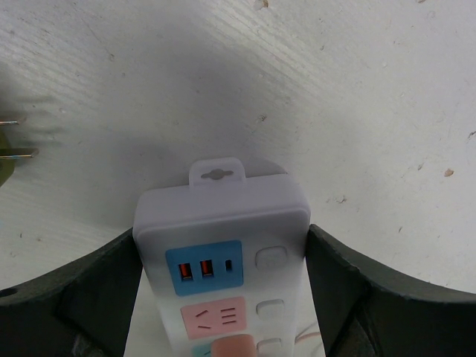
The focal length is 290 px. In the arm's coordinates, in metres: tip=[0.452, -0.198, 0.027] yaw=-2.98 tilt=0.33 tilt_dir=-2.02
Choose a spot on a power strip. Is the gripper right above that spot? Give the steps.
Power strip: pixel (220, 239)
Going straight down, the gripper lands at: (226, 228)
Error right in the image ≈ -0.005 m
Error up in the image ≈ 0.013 m (measured in the arm's xy plane; from this camera angle, the point appears below the landing spot)
Image right, in the arm's axes = (cos(yaw), sin(yaw)) = (cos(-2.98), sin(-2.98)) = (-0.987, -0.161)
Image up, in the arm's axes = (-sin(yaw), cos(yaw)) = (0.161, -0.987)
Move = error right × image right + error up × image up = -0.005 × (-0.987, -0.161) + 0.013 × (0.161, -0.987) = (0.007, -0.012) m
Target = tip + move = (0.452, -0.198) + (0.007, -0.012) = (0.459, -0.210) m
Length of the move = √(0.007² + (-0.012)²) = 0.014 m
Lined up (within 0.02 m)? 0.014 < 0.02, so yes
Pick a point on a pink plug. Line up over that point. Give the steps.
Pink plug: pixel (240, 345)
Going straight down, the gripper lands at: (226, 228)
Error right in the image ≈ 0.003 m
Error up in the image ≈ -0.066 m
Image right, in the arm's axes = (cos(yaw), sin(yaw)) = (cos(-2.98), sin(-2.98)) = (-0.987, -0.161)
Image up, in the arm's axes = (-sin(yaw), cos(yaw)) = (0.161, -0.987)
Move = error right × image right + error up × image up = 0.003 × (-0.987, -0.161) + (-0.066) × (0.161, -0.987) = (-0.014, 0.065) m
Target = tip + move = (0.452, -0.198) + (-0.014, 0.065) = (0.438, -0.133) m
Length of the move = √((-0.014)² + 0.065²) = 0.066 m
Lined up before the move (within 0.02 m)? 0.066 ≥ 0.02, so no
